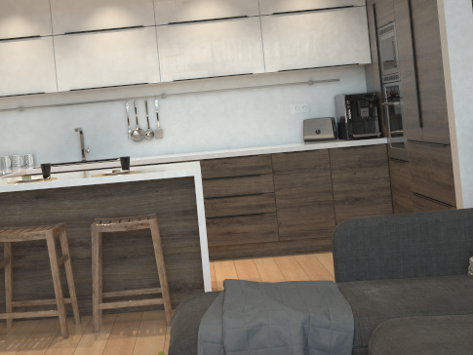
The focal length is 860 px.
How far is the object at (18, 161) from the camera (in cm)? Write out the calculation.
Endpoints: (0, 163), (34, 160)
Actual span ≈ 29.3 cm
Span in the image = √((34 − 0)² + (163 − 160)²) = 34 px
Distance from the camera = focal length × actual span / span in the image = 860 × 29.3 / 34 = 741.1 cm
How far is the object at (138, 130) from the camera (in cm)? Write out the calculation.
Endpoints: (143, 99), (143, 140)
Actual span ≈ 35.1 cm
Span in the image = 140 − 99 = 41 px
Distance from the camera = focal length × actual span / span in the image = 860 × 35.1 / 41 = 736.2 cm
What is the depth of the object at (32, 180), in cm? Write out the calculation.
Endpoints: (8, 182), (56, 178)
Actual span ≈ 29.8 cm
Span in the image = √((56 − 8)² + (182 − 178)²) = 48 px
Distance from the camera = focal length × actual span / span in the image = 860 × 29.8 / 48 = 533.9 cm
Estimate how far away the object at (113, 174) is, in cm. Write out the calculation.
Endpoints: (91, 174), (140, 171)
Actual span ≈ 29.5 cm
Span in the image = √((140 − 91)² + (174 − 171)²) = 49 px
Distance from the camera = focal length × actual span / span in the image = 860 × 29.5 / 49 = 517.8 cm
